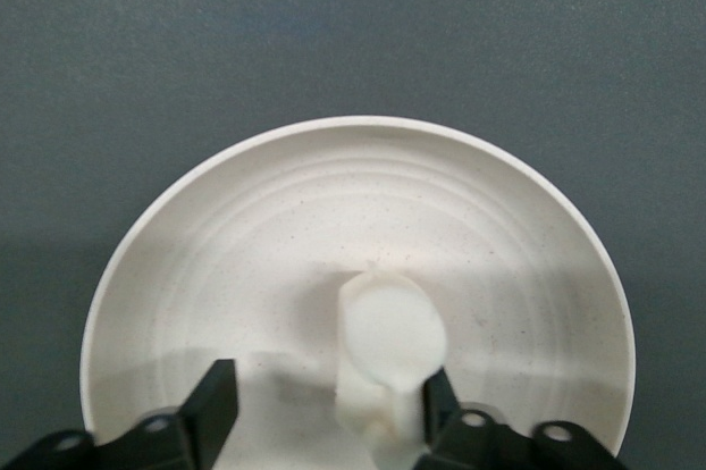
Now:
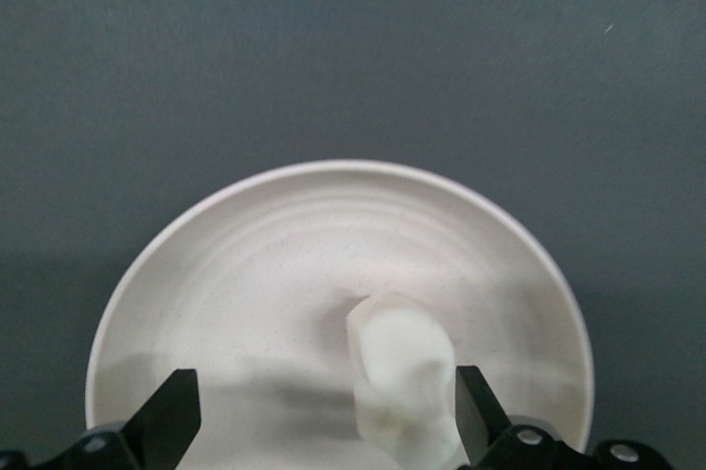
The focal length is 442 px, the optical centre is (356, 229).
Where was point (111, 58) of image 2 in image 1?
[105, 5]
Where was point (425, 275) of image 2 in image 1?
[449, 248]
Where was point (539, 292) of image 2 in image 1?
[577, 267]
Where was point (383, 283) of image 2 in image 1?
[403, 257]
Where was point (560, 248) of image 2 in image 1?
[598, 220]
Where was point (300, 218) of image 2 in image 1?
[313, 184]
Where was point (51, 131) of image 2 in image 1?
[41, 86]
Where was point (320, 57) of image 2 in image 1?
[336, 4]
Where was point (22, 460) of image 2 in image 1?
on the gripper
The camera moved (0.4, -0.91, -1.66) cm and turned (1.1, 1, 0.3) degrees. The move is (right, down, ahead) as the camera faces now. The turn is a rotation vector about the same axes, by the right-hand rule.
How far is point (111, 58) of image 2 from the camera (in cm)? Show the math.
In image 1: (105, 5)
Lens distortion: small
With the camera's turn undone = (105, 5) rotated by (-1.1, -1, -0.3) degrees = (96, 15)
Parallax in y = 15 - 58 = -43 px
Pixels from centre = 15 - 229 = -214 px
Depth = (focal length · move down - pixels from centre · move ahead) / parallax = (442 · (-0.91) - (-214) · (-1.66)) / (-43) = (-402.22 - 355.24) / (-43) = -757.46 / (-43) = 17.6 cm
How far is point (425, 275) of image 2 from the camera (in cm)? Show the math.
In image 1: (449, 248)
Lens distortion: small
With the camera's turn undone = (449, 248) rotated by (-1.1, -1, -0.3) degrees = (441, 256)
Parallax in y = 256 - 275 = -19 px
Pixels from centre = 256 - 229 = 27 px
Depth = (focal length · move down - pixels from centre · move ahead) / parallax = (442 · (-0.91) - 27 · (-1.66)) / (-19) = (-402.22 - (-44.82)) / (-19) = -357.4 / (-19) = 18.8 cm
